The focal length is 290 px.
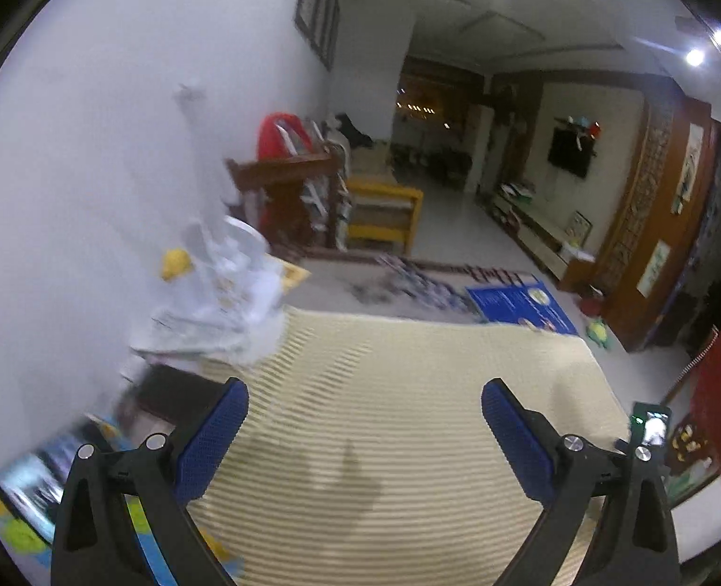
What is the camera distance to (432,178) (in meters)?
5.052

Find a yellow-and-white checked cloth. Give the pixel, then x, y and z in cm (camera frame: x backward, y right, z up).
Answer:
(413, 385), at (-41.2, 7.8, -13.7)

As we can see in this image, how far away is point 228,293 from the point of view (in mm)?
389

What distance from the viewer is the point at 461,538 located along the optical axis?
22.6 centimetres

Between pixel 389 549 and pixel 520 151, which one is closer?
pixel 389 549

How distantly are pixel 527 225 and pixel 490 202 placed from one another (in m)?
1.144

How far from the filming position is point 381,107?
3084mm

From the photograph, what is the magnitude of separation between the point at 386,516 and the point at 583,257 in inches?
111.45

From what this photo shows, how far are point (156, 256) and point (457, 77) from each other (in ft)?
19.070

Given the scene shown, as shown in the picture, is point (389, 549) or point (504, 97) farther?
point (504, 97)

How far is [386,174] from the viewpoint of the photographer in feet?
10.071

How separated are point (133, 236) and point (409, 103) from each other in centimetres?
568.1

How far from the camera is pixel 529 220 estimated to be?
2832 mm

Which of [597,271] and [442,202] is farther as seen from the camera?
[442,202]

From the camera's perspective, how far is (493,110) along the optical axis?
389.5cm

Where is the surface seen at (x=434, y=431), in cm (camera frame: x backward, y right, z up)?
(-35.0, 9.9, -18.5)

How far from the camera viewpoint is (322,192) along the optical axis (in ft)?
3.369

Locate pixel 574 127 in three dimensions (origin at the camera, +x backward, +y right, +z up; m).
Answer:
(-2.122, 2.305, 1.833)
